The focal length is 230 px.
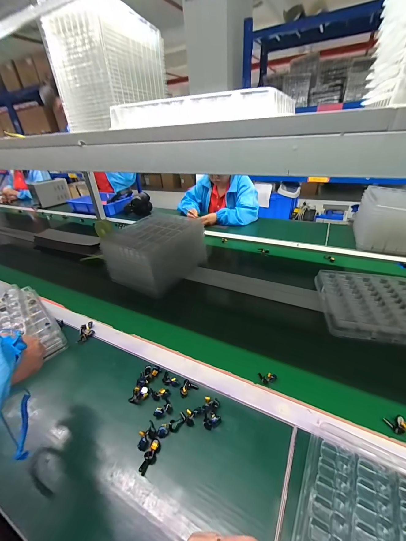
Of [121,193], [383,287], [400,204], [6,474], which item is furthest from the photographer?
[121,193]

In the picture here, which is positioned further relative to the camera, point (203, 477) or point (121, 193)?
point (121, 193)

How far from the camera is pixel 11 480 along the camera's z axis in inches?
14.68

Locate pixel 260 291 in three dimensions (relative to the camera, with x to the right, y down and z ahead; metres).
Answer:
(0.223, 0.080, 0.901)

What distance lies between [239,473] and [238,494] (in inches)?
0.96

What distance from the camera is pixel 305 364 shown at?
2.802 ft

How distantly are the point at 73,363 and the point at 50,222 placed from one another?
1.288 meters

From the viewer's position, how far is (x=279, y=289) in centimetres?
89.9

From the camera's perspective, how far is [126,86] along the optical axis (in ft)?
2.372

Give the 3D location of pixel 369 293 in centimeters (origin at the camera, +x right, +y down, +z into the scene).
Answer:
(47.6, 6.5, 66.6)

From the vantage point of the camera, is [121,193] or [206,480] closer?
[206,480]

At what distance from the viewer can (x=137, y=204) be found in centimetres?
137.5

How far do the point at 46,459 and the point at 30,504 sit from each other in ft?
0.186

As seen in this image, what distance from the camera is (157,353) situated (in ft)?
1.827

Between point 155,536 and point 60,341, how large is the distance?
16.67 inches

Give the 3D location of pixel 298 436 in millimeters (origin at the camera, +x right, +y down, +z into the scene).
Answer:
(164, 283, 398)

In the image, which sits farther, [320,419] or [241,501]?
[320,419]

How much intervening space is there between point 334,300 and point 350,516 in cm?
44.5

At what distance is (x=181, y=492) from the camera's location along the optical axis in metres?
0.350

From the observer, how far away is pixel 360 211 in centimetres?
102.2

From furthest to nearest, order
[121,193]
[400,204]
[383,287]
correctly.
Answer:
1. [121,193]
2. [400,204]
3. [383,287]

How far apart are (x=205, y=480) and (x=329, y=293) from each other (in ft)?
1.770

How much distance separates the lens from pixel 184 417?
0.433 m
